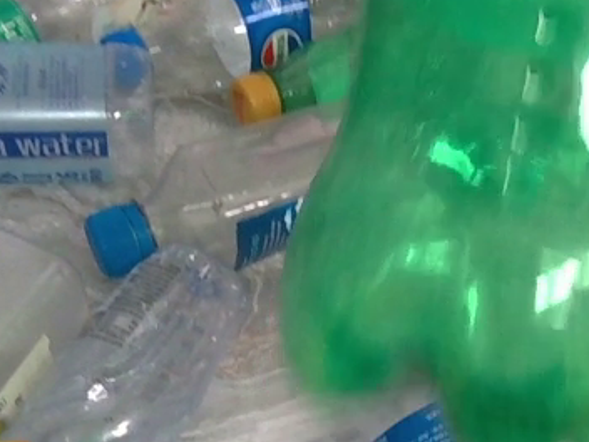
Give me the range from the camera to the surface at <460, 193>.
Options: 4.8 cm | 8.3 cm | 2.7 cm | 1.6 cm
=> 8.3 cm
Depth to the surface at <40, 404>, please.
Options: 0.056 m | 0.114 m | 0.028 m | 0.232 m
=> 0.232 m
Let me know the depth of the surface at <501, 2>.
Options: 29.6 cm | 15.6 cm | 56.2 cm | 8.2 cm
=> 8.2 cm
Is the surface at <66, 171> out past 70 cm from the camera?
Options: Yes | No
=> No
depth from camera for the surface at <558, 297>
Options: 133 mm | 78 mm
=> 78 mm
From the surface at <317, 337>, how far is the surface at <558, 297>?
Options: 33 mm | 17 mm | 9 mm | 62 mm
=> 33 mm
